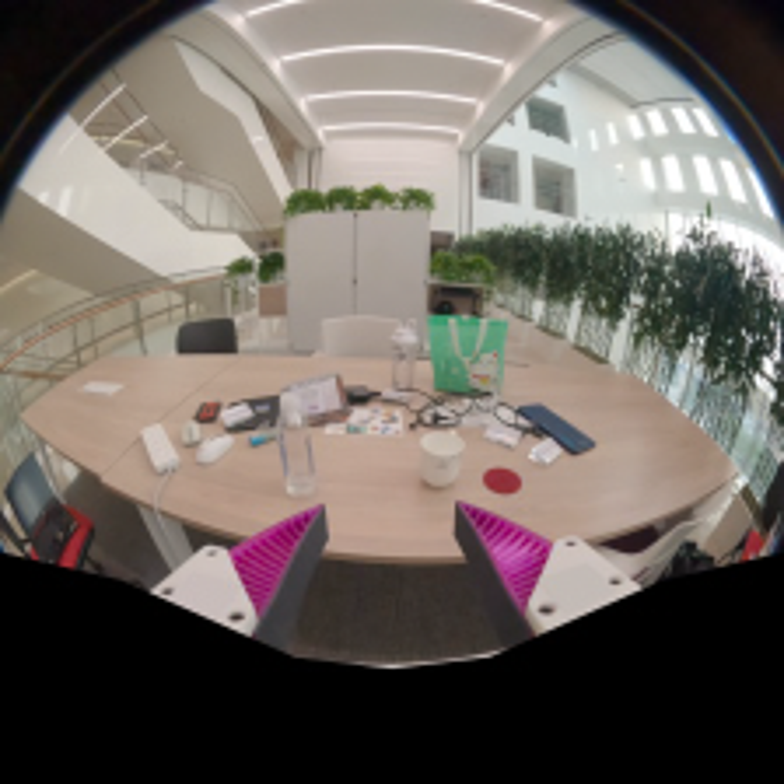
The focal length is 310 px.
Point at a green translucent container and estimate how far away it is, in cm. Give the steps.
Position in the image: (467, 355)
Opposite edges: (432, 355), (502, 355)
Span in the image = 502 − 432 = 70 px
Physical span ≈ 24.0 cm
Distance from the camera = focal length × physical span / span in the image = 310 × 24.0 / 70 = 106.3 cm
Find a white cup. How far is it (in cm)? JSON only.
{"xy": [442, 453], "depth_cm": 58.7}
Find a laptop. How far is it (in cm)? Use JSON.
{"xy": [309, 400], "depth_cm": 93.4}
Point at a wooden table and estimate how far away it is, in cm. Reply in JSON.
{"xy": [386, 491], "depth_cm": 60.7}
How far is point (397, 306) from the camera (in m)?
3.283
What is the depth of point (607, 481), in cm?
60.2
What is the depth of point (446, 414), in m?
0.910
